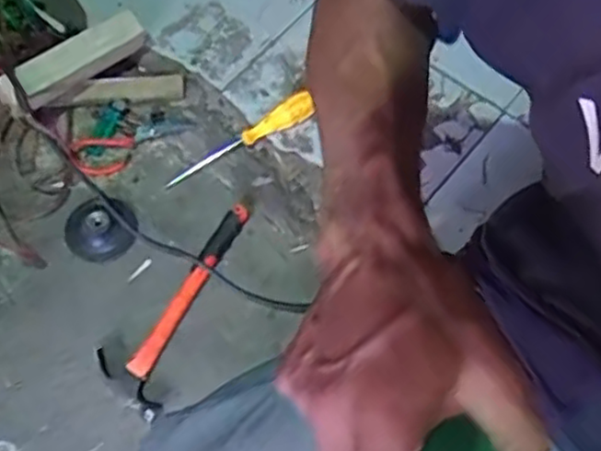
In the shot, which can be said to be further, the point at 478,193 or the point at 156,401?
the point at 478,193

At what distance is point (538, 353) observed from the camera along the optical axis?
0.47 meters

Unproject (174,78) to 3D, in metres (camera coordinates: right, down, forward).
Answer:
(-0.169, -0.197, 0.908)

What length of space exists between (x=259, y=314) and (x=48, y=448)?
10.47 inches

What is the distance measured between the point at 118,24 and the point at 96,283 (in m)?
0.34

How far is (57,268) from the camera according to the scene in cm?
80.5

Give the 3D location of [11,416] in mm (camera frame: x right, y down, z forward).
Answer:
(-313, 207, 732)

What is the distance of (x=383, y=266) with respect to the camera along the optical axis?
30.9 cm

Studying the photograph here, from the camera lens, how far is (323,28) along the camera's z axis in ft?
1.40

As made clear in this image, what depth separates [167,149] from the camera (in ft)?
2.86

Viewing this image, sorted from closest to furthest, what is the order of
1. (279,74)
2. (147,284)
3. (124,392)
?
(124,392) < (147,284) < (279,74)

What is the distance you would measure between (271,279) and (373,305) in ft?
1.65

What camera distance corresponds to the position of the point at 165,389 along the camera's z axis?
0.74 m

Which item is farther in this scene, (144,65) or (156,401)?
(144,65)

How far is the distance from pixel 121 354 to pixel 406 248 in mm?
535

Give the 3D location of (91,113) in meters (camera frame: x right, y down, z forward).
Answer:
(-0.276, -0.148, 0.890)

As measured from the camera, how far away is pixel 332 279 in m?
0.33

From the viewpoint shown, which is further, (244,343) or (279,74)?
(279,74)

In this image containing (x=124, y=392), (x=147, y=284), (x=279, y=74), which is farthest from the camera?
(x=279, y=74)

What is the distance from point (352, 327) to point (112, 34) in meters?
0.68

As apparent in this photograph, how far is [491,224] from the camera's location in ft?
1.71

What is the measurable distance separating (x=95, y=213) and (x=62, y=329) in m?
0.14

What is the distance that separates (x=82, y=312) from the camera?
0.78 meters
